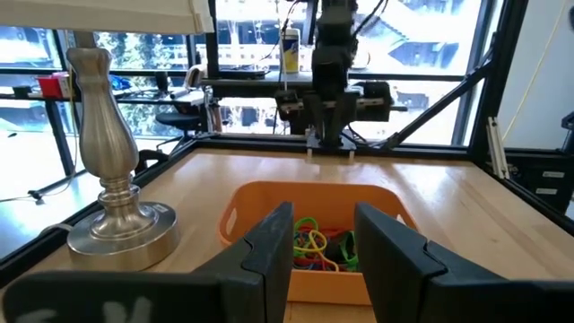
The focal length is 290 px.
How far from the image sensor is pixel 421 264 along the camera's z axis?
62mm

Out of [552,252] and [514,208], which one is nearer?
[552,252]

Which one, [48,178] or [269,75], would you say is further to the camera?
[48,178]

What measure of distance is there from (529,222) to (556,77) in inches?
81.32

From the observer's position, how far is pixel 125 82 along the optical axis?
8.010 feet

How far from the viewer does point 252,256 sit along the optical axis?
2.56 inches

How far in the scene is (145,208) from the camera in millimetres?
388

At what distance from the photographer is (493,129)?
63.7cm

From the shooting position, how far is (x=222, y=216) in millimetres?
311

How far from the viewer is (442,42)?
8.316 feet

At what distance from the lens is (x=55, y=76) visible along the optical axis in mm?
2071

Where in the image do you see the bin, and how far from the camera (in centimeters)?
(268, 194), 38.8 centimeters

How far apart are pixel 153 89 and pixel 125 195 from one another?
227.3cm

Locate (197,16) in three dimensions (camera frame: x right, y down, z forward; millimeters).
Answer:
(-85, -138, 268)

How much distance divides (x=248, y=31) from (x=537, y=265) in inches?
104.41

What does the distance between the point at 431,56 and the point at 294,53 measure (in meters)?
1.92

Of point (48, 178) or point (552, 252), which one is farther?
point (48, 178)

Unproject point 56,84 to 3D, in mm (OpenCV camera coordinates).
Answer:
(-1689, -579, 2078)
